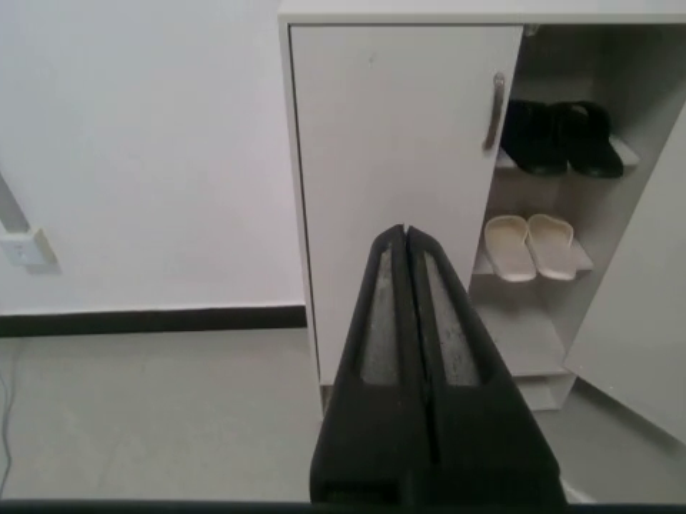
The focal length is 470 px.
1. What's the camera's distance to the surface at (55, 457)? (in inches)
about 41.6 inches
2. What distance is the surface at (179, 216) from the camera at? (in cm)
about 107.0 centimetres
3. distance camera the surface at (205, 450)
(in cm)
about 105.7 centimetres
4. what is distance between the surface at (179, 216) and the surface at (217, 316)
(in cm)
about 31.5 centimetres
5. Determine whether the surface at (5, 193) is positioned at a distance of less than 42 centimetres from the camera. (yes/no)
no
